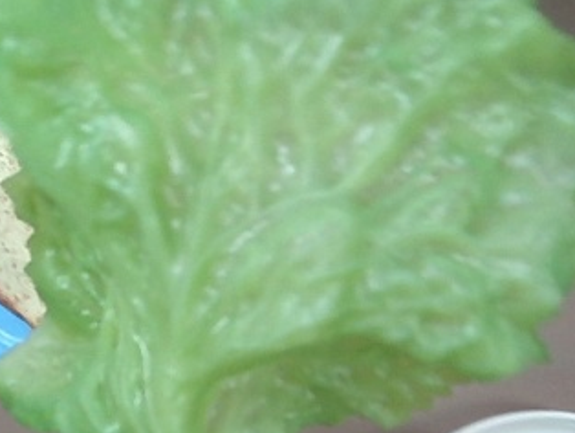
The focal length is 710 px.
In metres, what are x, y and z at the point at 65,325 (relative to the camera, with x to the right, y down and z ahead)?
(-0.039, 0.019, 0.121)

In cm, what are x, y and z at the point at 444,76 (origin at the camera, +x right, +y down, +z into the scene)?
(2.2, -2.0, 10.4)

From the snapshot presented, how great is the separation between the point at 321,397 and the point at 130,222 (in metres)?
0.045

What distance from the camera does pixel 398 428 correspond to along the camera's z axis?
1.307 feet

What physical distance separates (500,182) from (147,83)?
5.4cm

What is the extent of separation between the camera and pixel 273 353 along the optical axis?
109 millimetres

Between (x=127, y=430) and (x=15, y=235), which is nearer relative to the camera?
(x=127, y=430)

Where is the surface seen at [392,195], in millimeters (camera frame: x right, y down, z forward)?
(16, -3, 106)

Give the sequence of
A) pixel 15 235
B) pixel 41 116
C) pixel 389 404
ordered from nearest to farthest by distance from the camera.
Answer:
1. pixel 41 116
2. pixel 389 404
3. pixel 15 235

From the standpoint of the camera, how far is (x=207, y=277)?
0.107m

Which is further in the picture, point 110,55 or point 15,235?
point 15,235

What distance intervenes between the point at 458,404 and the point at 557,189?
0.318 m

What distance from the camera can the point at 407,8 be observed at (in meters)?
0.102

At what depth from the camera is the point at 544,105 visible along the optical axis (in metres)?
0.106

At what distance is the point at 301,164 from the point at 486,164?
0.027 meters

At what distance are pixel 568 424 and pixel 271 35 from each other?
1.115ft

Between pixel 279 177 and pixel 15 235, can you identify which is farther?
pixel 15 235

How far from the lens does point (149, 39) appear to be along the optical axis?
0.335ft

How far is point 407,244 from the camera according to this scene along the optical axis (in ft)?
0.353

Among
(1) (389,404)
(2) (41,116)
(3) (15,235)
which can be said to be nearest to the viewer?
(2) (41,116)

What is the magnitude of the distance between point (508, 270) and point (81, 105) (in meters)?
0.068

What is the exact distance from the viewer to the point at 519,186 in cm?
10.8

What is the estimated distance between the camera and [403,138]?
105mm
